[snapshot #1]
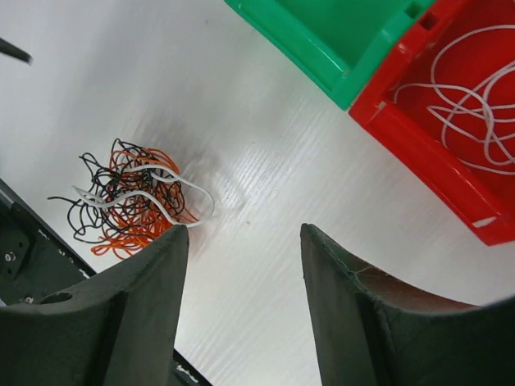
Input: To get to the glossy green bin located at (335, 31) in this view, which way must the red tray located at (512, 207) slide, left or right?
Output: Left.
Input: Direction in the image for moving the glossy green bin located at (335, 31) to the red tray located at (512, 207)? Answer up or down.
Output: Down.
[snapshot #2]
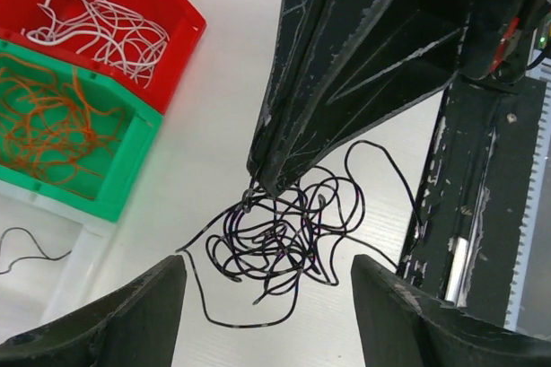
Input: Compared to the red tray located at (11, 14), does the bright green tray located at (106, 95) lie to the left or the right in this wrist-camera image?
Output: Right.
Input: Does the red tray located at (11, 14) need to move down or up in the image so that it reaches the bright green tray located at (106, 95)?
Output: Down.
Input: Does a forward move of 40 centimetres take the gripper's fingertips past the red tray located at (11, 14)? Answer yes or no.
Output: Yes.
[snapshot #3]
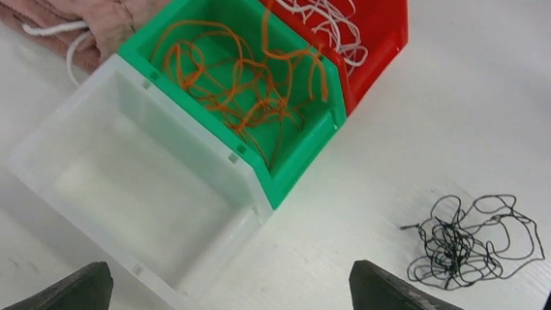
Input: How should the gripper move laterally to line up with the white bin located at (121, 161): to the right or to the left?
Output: Left.
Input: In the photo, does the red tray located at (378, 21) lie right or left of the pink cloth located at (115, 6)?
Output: Right.
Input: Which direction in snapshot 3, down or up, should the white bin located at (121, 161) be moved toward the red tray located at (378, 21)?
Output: Up.
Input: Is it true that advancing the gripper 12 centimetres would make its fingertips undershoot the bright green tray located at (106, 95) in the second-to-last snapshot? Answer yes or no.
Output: Yes.
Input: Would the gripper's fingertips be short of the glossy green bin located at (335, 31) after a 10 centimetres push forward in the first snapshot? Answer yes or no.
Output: Yes.
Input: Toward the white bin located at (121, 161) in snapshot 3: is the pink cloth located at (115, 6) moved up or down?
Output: Down.
